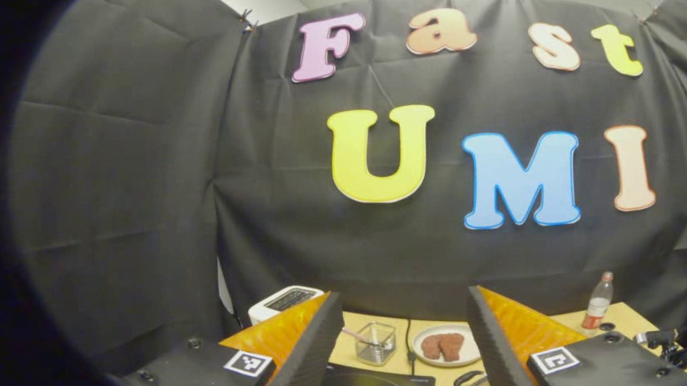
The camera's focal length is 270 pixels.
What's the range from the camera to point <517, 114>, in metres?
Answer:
around 0.643m
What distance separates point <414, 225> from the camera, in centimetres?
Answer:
around 76.6cm
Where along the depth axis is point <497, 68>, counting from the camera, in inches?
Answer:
around 26.2in
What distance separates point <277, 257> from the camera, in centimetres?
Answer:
around 95.7cm
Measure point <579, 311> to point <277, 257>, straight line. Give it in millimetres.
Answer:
around 1102mm
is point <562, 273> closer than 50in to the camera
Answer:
yes
